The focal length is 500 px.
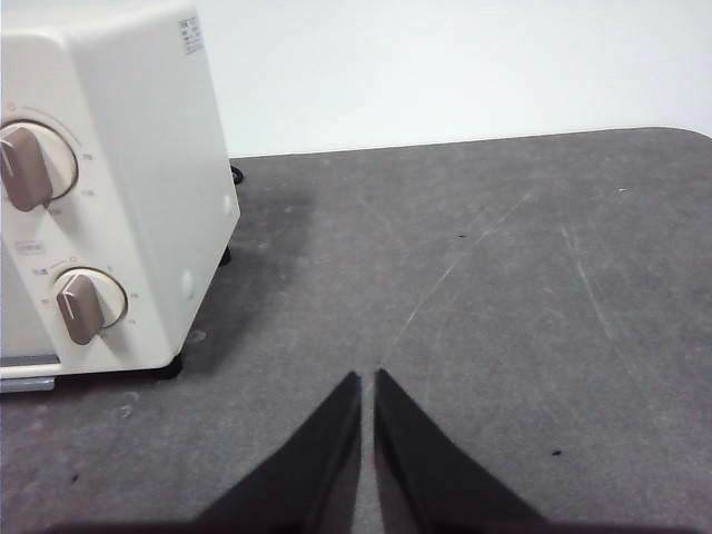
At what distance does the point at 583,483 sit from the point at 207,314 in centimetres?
27.0

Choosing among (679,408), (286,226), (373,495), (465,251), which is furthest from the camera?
(286,226)

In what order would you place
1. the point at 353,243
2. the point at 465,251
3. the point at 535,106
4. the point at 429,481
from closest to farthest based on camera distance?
1. the point at 429,481
2. the point at 465,251
3. the point at 353,243
4. the point at 535,106

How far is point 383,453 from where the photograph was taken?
0.315 feet

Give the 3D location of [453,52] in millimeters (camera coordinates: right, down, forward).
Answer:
(111, -268, 633)

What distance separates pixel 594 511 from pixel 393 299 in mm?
193

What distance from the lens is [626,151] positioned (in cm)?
62.1

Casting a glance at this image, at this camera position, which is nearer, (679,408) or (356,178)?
(679,408)

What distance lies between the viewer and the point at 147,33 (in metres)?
0.274

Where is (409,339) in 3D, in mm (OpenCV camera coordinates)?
(30, 50, 337)

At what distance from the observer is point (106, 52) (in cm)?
22.7

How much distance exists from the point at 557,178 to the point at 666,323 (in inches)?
10.37

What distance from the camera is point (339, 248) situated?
455 millimetres

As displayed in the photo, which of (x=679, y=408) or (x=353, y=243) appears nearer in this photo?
(x=679, y=408)

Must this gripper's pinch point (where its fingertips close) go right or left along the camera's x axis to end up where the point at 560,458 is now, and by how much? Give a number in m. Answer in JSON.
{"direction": "right", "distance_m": 0.096}

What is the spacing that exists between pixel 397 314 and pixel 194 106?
203 mm

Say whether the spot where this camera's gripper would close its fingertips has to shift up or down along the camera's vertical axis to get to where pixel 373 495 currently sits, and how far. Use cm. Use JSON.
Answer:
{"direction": "down", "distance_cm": 8.0}

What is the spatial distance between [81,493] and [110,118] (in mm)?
183

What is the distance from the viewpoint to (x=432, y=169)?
615 mm

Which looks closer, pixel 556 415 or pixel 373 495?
pixel 373 495

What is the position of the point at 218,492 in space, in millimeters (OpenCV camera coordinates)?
(-72, 111, 247)

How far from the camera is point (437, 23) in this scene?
2.020ft

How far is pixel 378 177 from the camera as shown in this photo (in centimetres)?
60.4

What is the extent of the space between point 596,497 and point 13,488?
0.939 ft

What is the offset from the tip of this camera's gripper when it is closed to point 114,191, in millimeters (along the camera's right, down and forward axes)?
(-117, -64, 110)

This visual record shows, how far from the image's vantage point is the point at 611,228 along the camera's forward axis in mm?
453

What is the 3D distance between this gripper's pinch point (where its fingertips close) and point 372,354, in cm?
20.6
